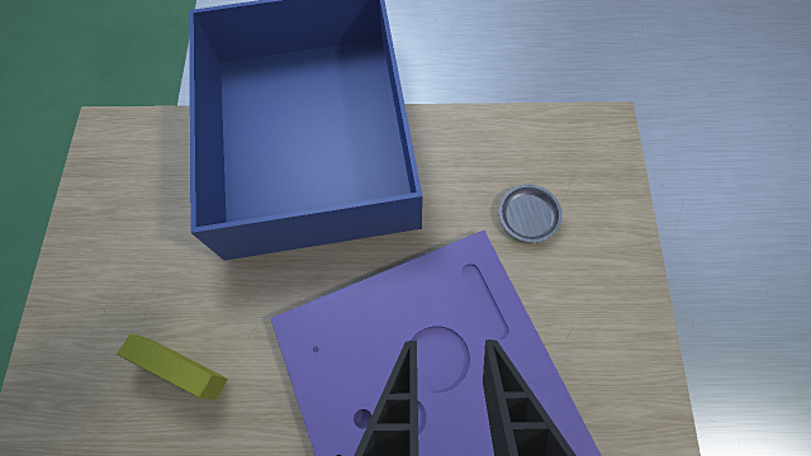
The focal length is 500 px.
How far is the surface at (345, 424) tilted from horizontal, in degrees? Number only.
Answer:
0
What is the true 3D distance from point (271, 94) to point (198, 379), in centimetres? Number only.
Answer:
29
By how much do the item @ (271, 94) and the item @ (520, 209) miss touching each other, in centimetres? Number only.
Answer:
7
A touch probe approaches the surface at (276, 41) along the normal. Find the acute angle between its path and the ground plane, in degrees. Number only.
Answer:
0
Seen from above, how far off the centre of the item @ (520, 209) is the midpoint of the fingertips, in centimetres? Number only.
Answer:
19
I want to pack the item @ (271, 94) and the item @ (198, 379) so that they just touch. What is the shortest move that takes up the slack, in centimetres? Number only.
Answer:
9
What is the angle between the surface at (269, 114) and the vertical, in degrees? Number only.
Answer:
90
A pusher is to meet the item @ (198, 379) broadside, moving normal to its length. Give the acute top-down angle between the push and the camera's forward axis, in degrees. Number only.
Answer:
25
